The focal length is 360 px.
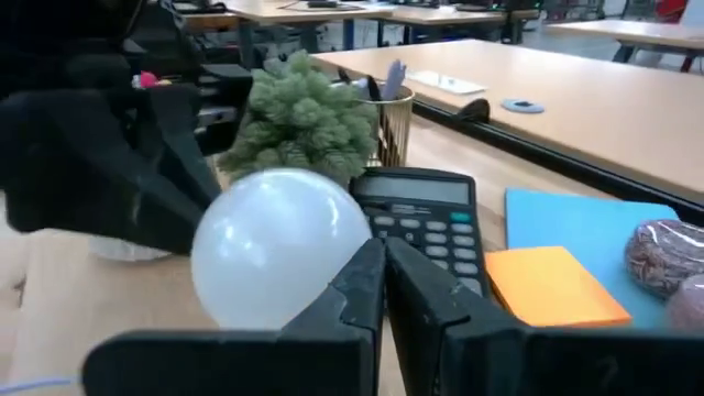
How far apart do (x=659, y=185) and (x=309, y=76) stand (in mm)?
428

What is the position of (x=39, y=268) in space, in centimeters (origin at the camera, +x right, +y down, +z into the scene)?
(-25.6, 5.8, 28.9)

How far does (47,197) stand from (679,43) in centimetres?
240.4

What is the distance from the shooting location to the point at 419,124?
57.5 centimetres

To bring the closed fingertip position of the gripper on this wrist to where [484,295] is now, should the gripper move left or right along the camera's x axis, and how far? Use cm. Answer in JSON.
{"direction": "right", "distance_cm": 8.0}

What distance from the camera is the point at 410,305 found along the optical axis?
0.080 m

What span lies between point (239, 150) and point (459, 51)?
103.5 cm

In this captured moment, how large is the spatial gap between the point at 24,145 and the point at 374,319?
13.0 centimetres

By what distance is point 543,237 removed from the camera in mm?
320

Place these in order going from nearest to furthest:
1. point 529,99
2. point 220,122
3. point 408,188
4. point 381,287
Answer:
1. point 381,287
2. point 220,122
3. point 408,188
4. point 529,99

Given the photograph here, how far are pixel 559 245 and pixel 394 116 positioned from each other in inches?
7.67

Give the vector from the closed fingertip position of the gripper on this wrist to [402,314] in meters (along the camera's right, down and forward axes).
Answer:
(0.001, 0.010, -0.022)

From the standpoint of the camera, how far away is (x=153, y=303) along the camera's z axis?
0.260 m

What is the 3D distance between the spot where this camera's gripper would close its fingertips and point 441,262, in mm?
171

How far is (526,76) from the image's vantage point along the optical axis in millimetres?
846

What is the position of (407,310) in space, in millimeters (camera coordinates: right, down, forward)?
(13, 26, 83)

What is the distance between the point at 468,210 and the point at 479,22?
2.575 meters

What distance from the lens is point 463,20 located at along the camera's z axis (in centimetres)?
223.9

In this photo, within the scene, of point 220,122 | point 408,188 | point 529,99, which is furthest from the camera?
point 529,99

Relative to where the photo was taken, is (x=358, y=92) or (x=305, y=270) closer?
(x=305, y=270)

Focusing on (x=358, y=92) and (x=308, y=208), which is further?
(x=358, y=92)

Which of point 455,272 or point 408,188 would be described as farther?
point 408,188

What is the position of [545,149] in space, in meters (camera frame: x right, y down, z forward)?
(0.249, -0.064, 0.462)

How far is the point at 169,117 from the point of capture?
0.497 ft

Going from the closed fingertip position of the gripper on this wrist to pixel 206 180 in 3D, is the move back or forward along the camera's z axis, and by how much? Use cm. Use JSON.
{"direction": "forward", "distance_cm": 3.7}

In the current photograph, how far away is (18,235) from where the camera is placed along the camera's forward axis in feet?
1.074

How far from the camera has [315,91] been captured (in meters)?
0.286
